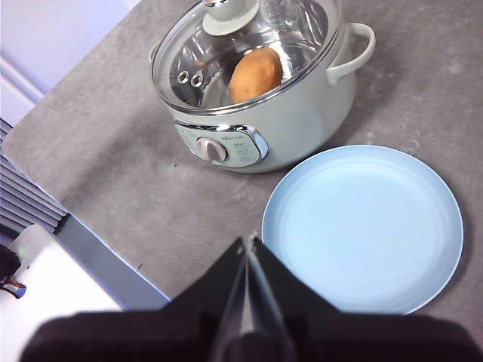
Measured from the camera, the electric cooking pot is 13.5 inches away.
